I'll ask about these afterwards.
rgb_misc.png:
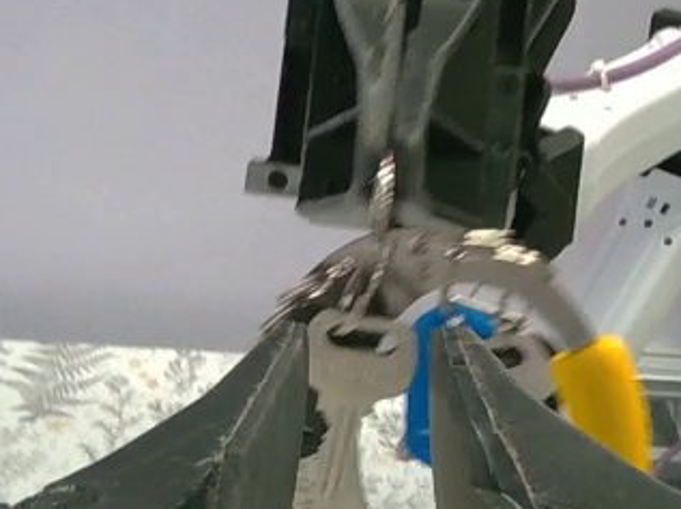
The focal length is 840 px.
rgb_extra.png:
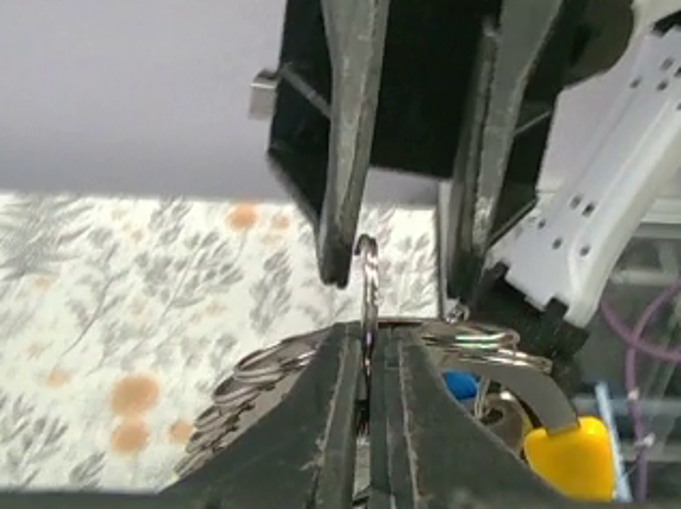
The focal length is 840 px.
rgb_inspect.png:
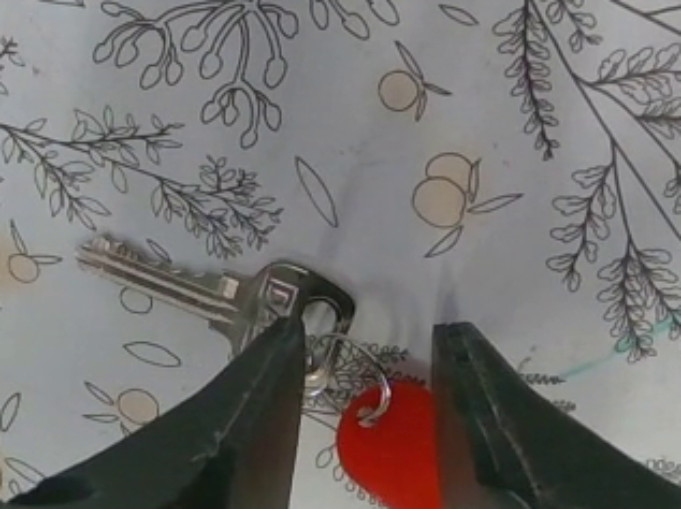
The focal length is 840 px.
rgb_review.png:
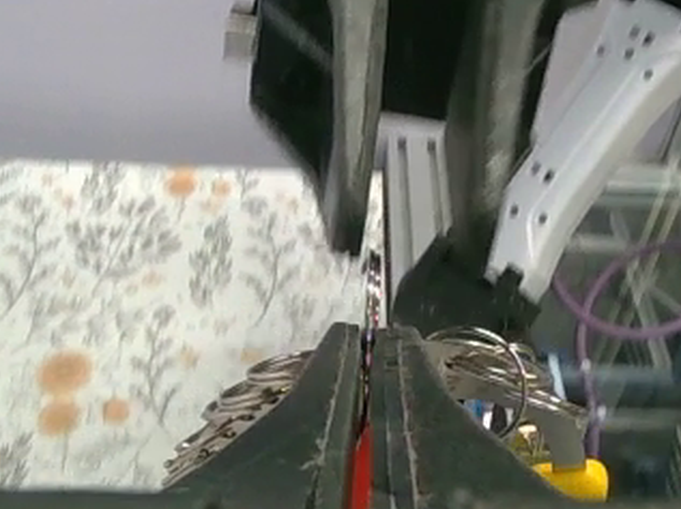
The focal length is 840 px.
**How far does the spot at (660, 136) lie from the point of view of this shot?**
83.1 centimetres

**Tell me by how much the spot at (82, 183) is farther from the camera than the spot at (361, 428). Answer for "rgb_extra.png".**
79.3 centimetres

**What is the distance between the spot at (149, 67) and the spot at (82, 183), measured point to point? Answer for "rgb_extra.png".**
16.9 centimetres

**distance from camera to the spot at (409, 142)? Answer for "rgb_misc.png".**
16.8 centimetres

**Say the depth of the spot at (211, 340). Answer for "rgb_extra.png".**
71.5 centimetres

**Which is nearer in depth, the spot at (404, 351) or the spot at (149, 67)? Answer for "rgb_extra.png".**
The spot at (404, 351)

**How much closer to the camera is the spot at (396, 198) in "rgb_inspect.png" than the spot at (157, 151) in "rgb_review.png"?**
71.1 centimetres

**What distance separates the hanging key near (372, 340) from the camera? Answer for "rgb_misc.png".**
17.6 centimetres

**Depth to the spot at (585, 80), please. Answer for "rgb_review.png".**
51.3 centimetres

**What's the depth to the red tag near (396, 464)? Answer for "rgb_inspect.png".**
15.1 centimetres

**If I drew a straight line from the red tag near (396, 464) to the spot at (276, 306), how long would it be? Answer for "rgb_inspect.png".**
3.6 centimetres

